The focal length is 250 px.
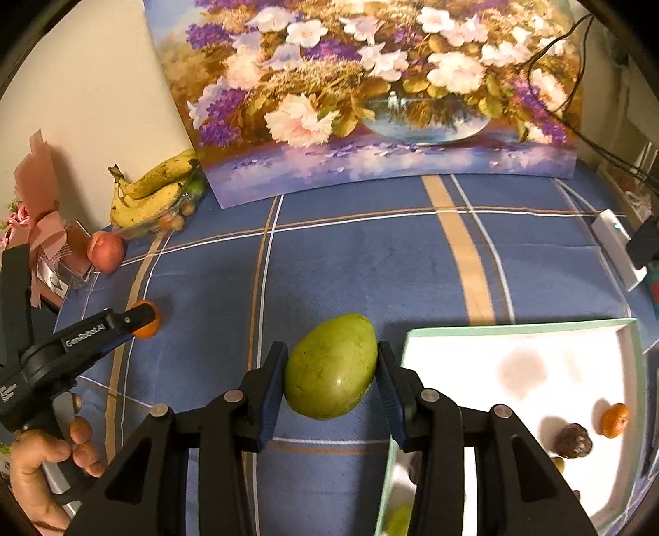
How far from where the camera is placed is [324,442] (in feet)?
0.57

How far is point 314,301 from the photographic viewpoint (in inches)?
9.32

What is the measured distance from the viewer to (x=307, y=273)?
0.833ft

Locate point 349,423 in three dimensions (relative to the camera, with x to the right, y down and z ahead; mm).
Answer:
(17, 111, 178)

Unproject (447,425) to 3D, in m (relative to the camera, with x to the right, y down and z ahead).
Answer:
(0.034, 0.041, 0.058)

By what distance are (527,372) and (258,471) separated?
24.7 centimetres

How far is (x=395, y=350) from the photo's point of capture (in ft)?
0.65

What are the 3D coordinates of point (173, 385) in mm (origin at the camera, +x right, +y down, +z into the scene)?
(-168, 111, 221)

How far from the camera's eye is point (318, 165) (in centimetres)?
29.9

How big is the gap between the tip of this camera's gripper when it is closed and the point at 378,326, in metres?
0.09

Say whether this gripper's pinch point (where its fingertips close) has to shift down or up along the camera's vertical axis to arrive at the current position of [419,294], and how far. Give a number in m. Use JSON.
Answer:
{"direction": "up", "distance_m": 0.027}

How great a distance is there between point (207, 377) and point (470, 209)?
1.116 ft

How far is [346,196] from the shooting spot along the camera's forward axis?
303mm

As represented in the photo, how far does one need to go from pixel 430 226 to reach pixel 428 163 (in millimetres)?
104

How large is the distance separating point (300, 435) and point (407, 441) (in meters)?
0.15

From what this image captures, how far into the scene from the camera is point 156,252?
1.116ft

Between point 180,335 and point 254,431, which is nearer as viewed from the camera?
point 254,431

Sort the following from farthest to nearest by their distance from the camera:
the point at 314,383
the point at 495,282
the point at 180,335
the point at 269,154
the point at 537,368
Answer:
the point at 269,154, the point at 180,335, the point at 495,282, the point at 537,368, the point at 314,383

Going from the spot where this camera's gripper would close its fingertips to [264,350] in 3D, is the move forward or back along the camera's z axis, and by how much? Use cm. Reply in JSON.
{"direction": "forward", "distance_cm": 9.4}

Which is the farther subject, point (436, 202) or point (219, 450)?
point (436, 202)

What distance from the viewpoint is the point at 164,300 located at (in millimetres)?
282

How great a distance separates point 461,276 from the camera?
0.698 ft

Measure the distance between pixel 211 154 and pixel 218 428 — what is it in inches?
13.29

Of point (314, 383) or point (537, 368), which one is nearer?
point (314, 383)

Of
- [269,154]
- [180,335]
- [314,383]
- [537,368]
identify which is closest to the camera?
[314,383]

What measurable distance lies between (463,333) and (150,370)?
330 mm

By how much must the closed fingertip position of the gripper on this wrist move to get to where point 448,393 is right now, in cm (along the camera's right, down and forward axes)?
(9.4, 5.1, 4.1)
